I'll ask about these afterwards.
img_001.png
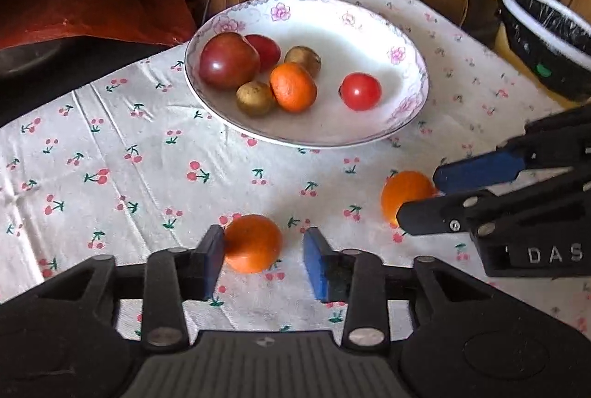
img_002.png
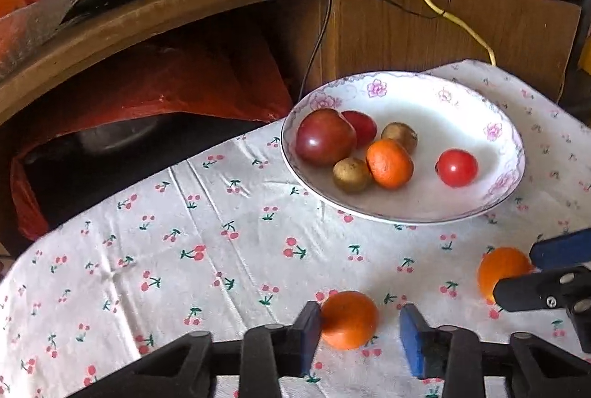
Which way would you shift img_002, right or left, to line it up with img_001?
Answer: left
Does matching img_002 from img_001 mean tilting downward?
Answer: no
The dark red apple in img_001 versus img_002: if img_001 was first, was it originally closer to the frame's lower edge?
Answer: no
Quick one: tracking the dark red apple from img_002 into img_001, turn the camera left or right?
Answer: left
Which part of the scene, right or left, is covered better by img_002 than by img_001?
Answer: left
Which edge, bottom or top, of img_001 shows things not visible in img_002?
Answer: bottom
